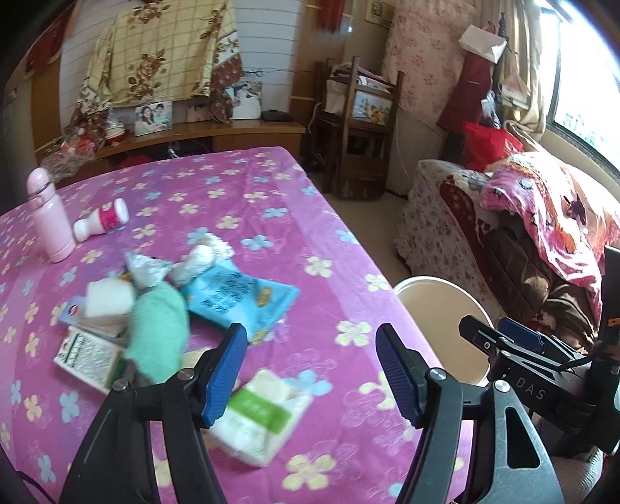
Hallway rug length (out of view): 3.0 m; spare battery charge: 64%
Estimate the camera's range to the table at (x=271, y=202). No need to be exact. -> 43 cm.
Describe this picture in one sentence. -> Black robot grippers with blue pads reach over a table with a purple floral cloth and a pile of assorted items, in a lived-in room with a fabric-covered seat and a window on the right.
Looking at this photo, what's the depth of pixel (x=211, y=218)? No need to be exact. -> 37 cm.
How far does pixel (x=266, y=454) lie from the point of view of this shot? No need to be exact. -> 13 cm.
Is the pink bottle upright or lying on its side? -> Upright
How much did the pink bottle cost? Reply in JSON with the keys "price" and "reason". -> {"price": null, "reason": "The photo doesn't show what the bottle cost."}
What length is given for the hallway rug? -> The hallway rug's length is given as 3.0 m.
